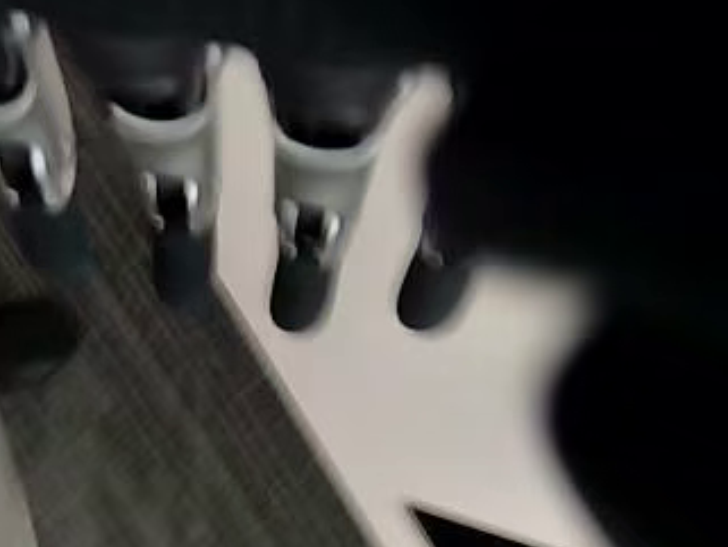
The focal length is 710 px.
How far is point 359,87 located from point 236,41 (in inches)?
0.95

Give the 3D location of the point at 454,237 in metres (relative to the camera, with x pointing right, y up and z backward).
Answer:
(0.009, 0.004, -0.080)

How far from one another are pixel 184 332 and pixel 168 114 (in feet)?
1.90

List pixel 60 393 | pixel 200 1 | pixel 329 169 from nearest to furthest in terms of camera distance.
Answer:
pixel 200 1, pixel 329 169, pixel 60 393

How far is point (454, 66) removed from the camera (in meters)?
0.07

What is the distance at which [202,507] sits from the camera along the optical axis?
0.71m

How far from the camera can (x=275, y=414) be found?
0.75m

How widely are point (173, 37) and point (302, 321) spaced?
0.296 ft

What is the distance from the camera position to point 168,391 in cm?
68.1

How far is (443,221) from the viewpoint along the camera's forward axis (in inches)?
3.20

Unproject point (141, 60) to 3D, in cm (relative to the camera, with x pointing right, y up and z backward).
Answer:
(-3.4, 3.2, -10.7)

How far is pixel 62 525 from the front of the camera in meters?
0.62

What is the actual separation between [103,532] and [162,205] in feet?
1.93

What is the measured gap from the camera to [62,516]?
0.62m

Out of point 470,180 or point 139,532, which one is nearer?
point 470,180

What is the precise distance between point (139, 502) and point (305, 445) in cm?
19.3

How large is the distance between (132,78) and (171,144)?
31 millimetres

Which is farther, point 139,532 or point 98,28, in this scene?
point 139,532

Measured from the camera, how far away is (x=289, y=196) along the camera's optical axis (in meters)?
0.13

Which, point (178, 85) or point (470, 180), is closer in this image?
point (470, 180)

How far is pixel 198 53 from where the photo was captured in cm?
10.9

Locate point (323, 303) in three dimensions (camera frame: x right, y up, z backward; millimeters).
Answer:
(-9, -7, -162)

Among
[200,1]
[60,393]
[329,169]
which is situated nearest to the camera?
[200,1]
